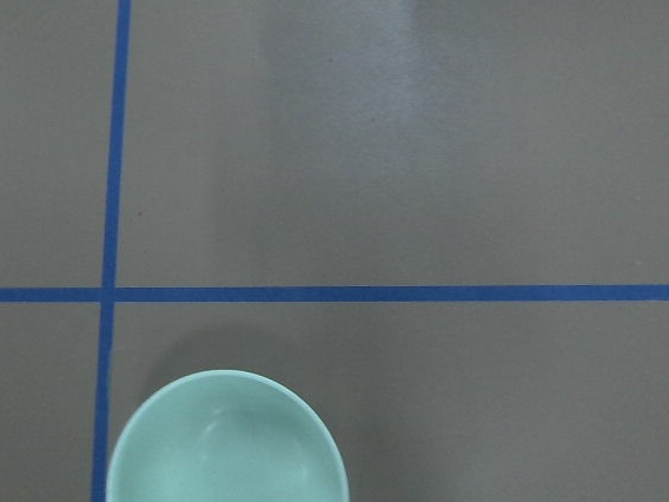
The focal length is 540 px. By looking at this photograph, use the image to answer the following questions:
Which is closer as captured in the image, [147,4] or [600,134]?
[600,134]

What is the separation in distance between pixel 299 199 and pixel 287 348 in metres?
0.101

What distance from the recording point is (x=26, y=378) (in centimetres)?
37.1

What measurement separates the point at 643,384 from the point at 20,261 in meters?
0.426

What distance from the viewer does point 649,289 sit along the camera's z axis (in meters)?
0.348

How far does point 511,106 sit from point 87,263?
31.2 cm

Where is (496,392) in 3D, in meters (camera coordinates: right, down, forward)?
(0.103, 0.091, 0.347)

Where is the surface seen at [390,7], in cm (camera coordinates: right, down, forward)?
(3.9, -17.2, 38.8)

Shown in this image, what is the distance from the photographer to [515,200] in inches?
14.28

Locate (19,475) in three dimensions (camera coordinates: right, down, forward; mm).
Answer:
(-214, 153, 362)

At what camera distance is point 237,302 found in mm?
367

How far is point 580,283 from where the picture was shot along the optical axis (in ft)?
1.156

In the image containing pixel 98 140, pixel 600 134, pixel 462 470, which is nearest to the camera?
pixel 462 470

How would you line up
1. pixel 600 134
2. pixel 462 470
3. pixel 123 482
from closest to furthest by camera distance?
pixel 123 482, pixel 462 470, pixel 600 134

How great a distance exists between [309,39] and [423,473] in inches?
11.99

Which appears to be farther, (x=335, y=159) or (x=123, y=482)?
(x=335, y=159)

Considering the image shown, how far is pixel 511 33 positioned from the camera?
0.379 m

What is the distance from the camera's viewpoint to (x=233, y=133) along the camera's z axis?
38.4 centimetres

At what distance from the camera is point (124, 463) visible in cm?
30.6

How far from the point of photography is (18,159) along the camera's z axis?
394mm

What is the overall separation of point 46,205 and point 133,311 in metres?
0.103

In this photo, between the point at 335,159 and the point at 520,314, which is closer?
the point at 520,314

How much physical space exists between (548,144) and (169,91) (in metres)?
0.267
